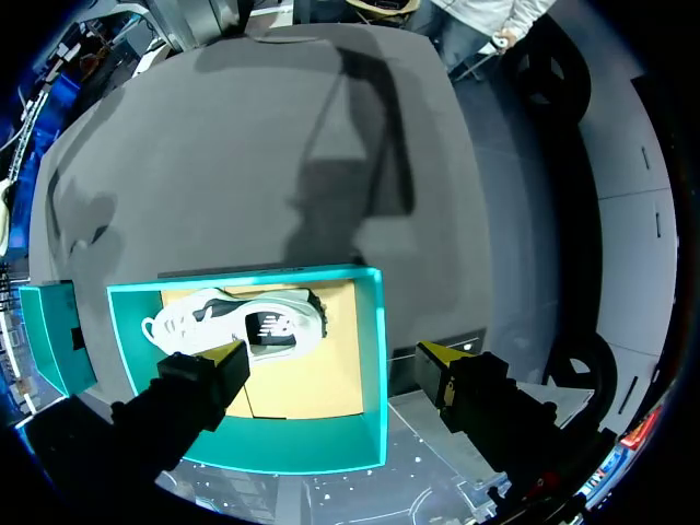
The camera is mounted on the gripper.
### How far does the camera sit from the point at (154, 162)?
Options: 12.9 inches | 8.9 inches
12.9 inches

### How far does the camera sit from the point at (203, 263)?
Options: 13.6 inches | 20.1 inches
13.6 inches

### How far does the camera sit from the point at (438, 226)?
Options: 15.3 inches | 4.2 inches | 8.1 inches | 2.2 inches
15.3 inches

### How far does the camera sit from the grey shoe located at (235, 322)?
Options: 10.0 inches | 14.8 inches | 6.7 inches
10.0 inches

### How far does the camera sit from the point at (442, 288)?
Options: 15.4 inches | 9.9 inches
15.4 inches

